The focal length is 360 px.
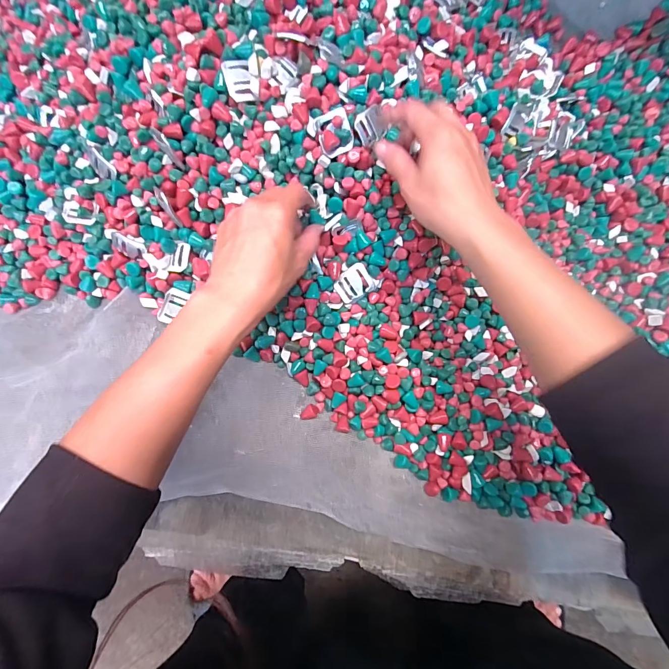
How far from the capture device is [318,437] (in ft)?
1.186

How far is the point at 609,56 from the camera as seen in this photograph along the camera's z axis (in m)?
0.414

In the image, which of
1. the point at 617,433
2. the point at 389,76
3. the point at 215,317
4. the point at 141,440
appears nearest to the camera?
the point at 617,433

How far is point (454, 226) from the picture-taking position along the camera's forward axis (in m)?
0.256

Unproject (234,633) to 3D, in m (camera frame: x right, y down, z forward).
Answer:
(-0.059, 0.176, 0.211)

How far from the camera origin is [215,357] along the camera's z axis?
0.812 feet

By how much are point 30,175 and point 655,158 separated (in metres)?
0.668

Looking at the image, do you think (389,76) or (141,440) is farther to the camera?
(389,76)

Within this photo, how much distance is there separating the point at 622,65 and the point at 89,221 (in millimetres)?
610

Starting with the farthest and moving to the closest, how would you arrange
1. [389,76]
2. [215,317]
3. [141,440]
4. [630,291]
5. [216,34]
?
[630,291] > [389,76] > [216,34] > [215,317] > [141,440]

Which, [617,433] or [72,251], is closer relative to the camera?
[617,433]

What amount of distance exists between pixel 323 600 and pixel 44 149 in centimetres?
58.2

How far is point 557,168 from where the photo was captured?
0.407 meters

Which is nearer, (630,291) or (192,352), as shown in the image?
(192,352)

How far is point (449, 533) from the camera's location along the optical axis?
329mm

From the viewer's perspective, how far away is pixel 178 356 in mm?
239

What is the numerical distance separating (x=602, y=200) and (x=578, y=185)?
0.107 feet

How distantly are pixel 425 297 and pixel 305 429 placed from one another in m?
0.180

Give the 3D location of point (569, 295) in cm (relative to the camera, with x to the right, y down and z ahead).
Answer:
(14.5, -2.4, 22.2)

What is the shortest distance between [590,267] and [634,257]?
1.70 inches

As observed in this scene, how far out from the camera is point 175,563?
335 mm

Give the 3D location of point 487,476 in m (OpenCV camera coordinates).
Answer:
(0.152, 0.141, 0.357)

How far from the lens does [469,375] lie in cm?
35.8
